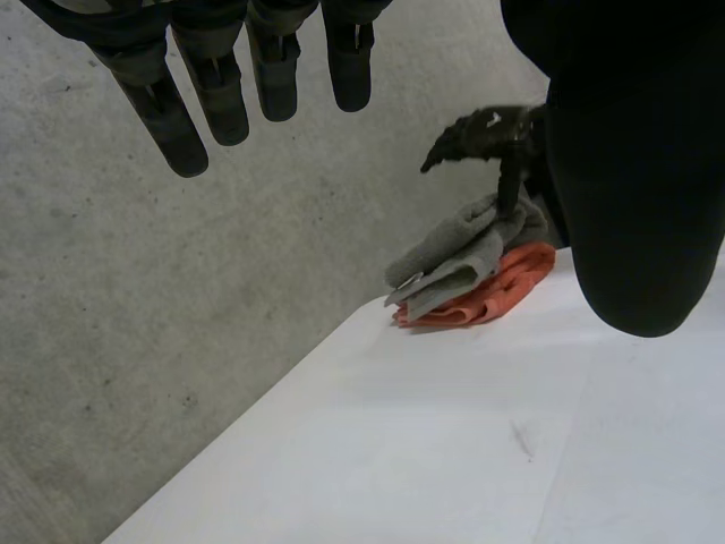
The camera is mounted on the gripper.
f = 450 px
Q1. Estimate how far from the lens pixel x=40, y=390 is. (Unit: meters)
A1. ~0.555 meters

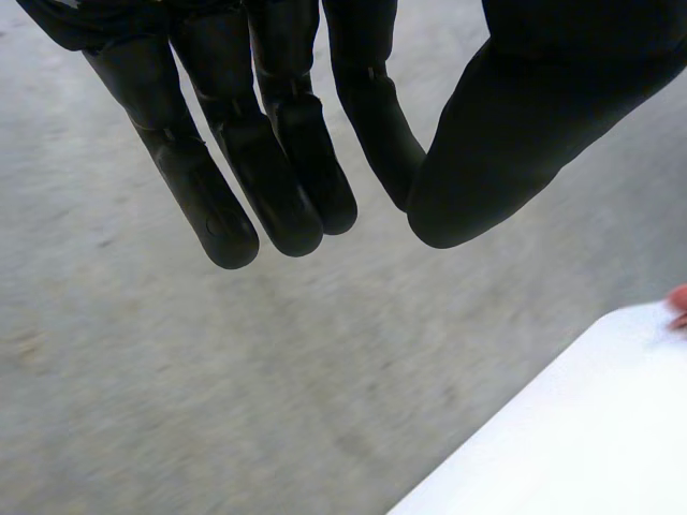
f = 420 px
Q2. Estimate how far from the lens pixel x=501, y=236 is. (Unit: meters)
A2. ~0.794 meters

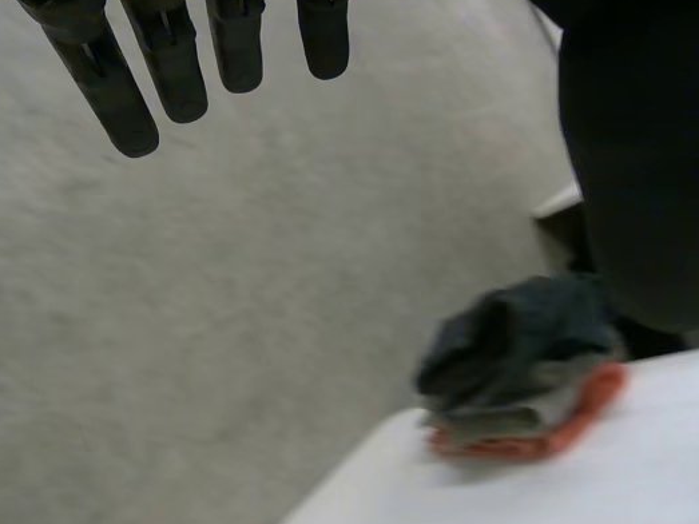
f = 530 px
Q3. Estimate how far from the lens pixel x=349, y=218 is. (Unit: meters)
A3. ~1.096 meters

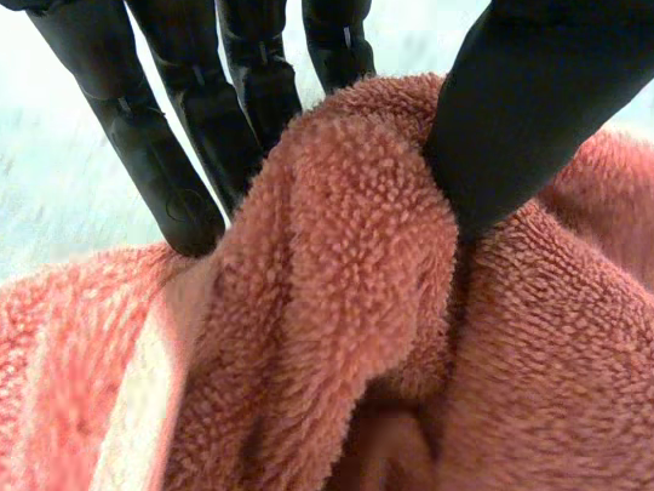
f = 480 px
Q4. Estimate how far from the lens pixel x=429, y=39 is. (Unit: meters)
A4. ~0.618 meters

